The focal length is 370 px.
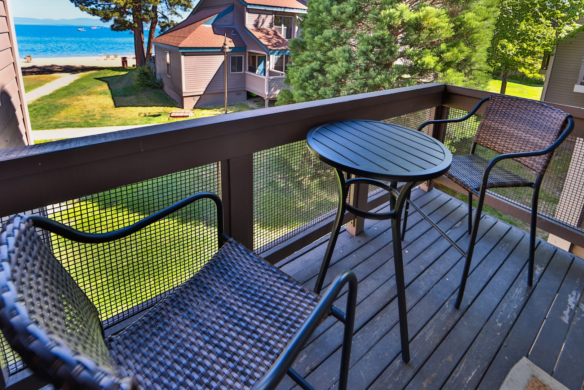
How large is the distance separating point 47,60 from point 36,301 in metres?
35.3

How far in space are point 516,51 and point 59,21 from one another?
84929mm

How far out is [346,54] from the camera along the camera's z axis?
352 inches

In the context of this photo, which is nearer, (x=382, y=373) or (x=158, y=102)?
(x=382, y=373)

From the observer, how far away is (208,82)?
14.6 m

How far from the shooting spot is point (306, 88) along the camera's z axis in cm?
970

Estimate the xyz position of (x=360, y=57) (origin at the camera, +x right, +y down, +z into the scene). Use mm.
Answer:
(1653, -3310, 8898)

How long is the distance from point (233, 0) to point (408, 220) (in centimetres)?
1471

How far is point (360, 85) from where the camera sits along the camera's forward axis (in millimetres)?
8719

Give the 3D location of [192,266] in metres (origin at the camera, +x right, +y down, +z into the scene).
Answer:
(-0.41, 0.29, 1.52)

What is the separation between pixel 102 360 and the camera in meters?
0.51

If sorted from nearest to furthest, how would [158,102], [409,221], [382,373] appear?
1. [382,373]
2. [409,221]
3. [158,102]

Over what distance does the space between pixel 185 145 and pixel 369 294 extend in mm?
1159

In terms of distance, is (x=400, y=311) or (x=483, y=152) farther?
(x=483, y=152)

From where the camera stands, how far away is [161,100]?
52.4 feet

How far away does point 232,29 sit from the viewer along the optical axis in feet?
48.2

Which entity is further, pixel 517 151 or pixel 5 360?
pixel 517 151

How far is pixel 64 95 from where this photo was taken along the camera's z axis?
1761cm

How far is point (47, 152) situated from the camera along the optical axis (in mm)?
963

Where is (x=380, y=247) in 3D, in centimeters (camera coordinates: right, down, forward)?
(53, 31, 221)

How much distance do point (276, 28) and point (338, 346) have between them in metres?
15.5

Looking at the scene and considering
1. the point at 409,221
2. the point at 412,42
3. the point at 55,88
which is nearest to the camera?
the point at 409,221

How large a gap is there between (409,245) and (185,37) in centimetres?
1374
